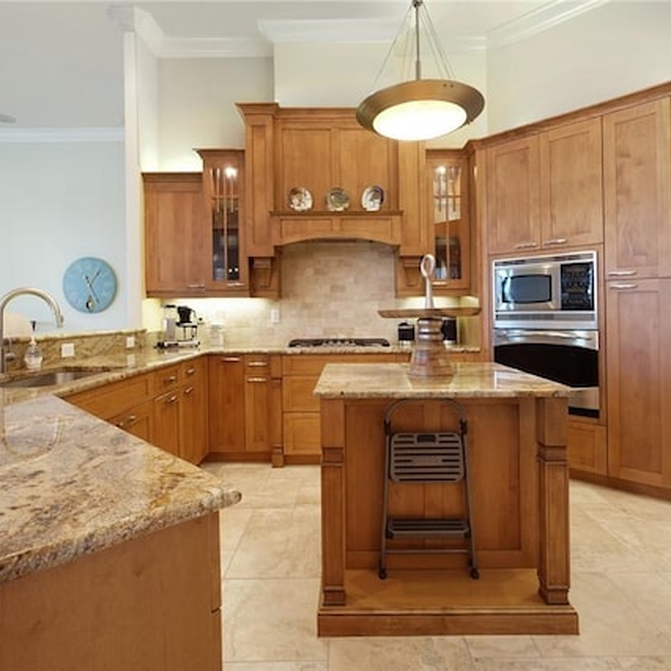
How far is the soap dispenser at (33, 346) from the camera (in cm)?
227.3
